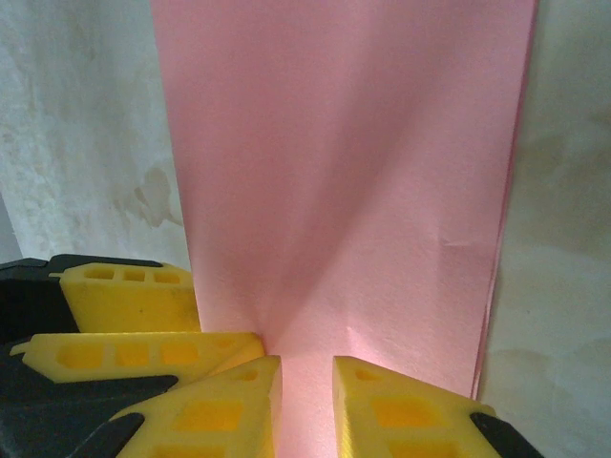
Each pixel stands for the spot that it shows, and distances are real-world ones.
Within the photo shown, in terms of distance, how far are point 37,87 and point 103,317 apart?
0.21m

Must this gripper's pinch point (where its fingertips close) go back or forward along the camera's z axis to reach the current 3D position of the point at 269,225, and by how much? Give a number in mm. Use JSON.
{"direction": "forward", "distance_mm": 19}

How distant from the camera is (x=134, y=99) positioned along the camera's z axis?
160 mm

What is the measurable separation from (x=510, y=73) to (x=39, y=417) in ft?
0.36

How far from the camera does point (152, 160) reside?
6.45 inches

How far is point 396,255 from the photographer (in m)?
0.09

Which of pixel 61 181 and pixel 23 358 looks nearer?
pixel 23 358

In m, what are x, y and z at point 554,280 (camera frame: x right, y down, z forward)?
(0.044, 0.008, 0.066)

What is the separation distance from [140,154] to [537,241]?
16.0cm

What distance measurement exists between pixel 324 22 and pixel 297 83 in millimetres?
15

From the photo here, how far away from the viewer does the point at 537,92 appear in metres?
0.06

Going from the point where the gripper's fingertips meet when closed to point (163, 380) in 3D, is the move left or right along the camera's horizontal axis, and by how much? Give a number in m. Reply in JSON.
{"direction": "left", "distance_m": 0.035}

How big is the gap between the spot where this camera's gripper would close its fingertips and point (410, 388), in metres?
0.03

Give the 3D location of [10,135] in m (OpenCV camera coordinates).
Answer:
(-0.293, -0.097, 0.369)

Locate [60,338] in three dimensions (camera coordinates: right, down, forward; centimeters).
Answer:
(-6.3, 2.7, 9.5)

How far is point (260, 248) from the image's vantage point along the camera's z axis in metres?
0.12

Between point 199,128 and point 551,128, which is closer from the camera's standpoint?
point 551,128

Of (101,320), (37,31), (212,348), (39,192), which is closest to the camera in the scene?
(212,348)

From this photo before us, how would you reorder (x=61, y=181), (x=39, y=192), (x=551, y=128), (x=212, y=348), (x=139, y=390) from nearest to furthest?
1. (x=551, y=128)
2. (x=139, y=390)
3. (x=212, y=348)
4. (x=61, y=181)
5. (x=39, y=192)

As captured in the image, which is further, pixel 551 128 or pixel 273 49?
pixel 273 49

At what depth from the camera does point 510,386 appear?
0.08 m

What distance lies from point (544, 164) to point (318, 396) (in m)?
0.09

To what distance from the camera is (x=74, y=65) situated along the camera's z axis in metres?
0.20

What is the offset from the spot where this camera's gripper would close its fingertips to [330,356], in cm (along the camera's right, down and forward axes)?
(0.7, 0.2, 1.9)

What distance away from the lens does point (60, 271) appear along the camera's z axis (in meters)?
0.13

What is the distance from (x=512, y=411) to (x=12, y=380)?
0.11 metres

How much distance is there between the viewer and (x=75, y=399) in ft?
0.26
